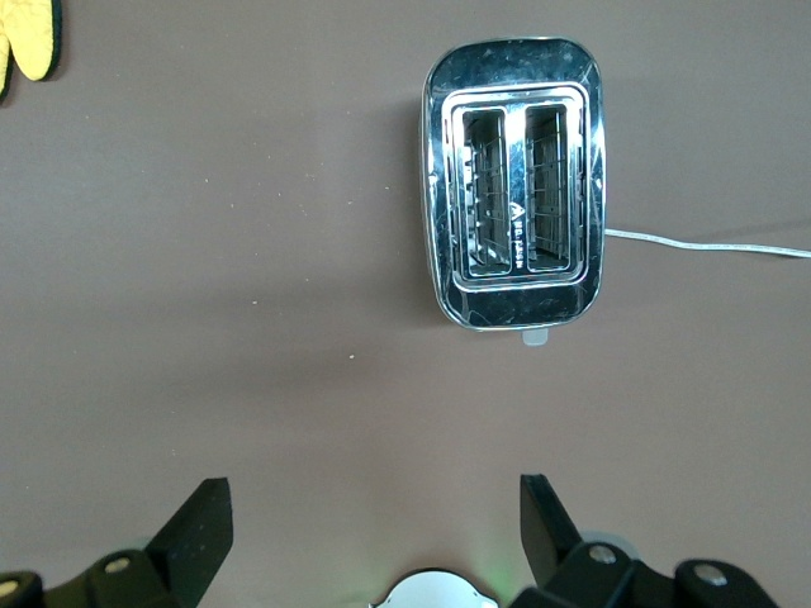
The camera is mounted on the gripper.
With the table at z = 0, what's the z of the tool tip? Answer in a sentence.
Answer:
The tips are 46.2 cm up.
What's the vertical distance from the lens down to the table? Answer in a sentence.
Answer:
It's 61.0 cm up.
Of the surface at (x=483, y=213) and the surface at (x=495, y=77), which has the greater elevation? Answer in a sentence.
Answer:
It's the surface at (x=495, y=77).
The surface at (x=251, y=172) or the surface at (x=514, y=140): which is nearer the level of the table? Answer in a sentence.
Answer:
The surface at (x=251, y=172) is lower.
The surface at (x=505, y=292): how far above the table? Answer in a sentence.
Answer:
It's 18.2 cm up.
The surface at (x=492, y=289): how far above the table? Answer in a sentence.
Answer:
Its height is 18.2 cm.
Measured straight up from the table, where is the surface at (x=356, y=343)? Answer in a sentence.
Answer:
Its height is 0.0 cm.
